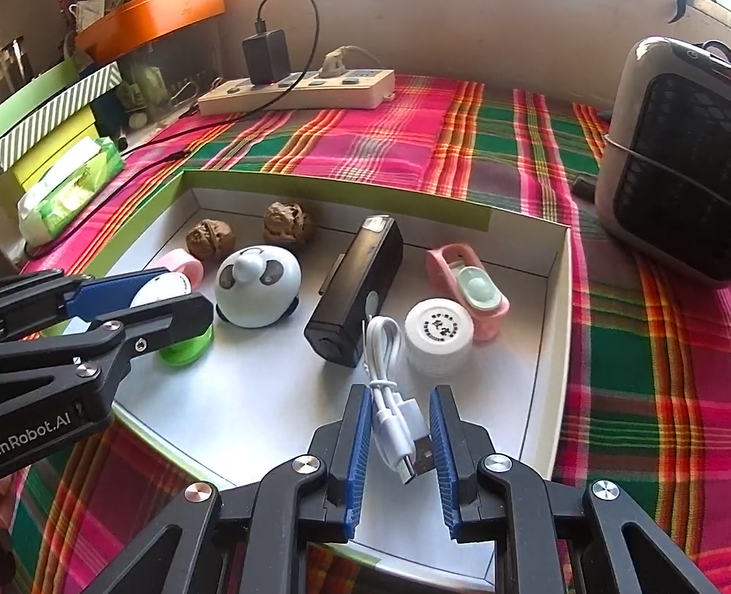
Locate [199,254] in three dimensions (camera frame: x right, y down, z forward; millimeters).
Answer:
(-93, -24, 182)

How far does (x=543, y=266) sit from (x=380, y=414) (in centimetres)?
10.8

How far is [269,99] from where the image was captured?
35.8 centimetres

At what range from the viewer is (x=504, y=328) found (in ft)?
0.492

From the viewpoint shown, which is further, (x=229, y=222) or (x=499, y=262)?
(x=229, y=222)

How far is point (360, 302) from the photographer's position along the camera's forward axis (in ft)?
0.457

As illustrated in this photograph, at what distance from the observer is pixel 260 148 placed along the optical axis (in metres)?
0.296

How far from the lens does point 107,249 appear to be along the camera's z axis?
174 mm

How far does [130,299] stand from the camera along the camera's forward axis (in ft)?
0.477

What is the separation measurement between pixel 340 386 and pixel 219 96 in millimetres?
418

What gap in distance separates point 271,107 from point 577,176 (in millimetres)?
334

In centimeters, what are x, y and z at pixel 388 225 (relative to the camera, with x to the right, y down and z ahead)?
(1.0, -3.2, 15.8)

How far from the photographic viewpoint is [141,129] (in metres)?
0.446

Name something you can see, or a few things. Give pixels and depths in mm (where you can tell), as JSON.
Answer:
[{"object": "black charger", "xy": [266, 58], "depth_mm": 341}, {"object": "tissue pack", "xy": [69, 187]}, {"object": "panda toy", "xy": [258, 286], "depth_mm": 159}, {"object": "pink holder", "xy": [465, 288], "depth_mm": 139}, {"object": "white jar", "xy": [438, 336], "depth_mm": 131}, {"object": "coiled white USB cable", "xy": [387, 385]}]

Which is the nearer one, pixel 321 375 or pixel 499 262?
pixel 321 375

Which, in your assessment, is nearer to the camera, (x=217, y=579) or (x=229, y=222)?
(x=217, y=579)

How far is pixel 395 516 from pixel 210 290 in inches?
5.82

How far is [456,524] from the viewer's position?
63 mm
